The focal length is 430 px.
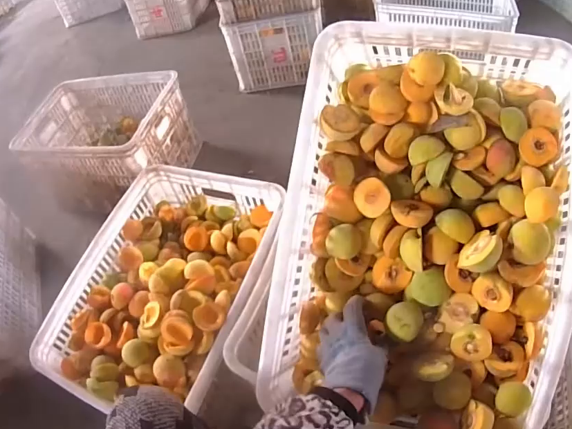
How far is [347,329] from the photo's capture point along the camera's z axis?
1.615 feet

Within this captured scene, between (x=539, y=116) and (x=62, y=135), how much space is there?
4.718ft

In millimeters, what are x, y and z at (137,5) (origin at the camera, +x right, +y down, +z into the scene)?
(-753, -1061, 1879)

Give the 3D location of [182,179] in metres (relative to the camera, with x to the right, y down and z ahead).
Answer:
(-0.226, -0.076, 0.910)

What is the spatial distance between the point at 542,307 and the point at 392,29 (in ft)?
1.271

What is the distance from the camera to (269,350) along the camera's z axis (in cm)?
50.7

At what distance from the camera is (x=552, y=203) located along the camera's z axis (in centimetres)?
43.5

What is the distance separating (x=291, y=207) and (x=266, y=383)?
0.734 ft

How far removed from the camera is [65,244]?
1.348 meters

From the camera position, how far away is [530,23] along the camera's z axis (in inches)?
68.85

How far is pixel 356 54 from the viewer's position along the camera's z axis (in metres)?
0.581

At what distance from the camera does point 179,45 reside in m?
1.907

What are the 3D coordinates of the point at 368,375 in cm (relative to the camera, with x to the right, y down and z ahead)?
(9.2, 17.9, 44.3)

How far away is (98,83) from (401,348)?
120.0 centimetres

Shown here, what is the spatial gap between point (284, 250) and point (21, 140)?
1.092 m

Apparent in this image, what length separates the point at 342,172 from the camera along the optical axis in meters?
0.540

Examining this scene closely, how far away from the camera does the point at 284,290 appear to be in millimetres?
519
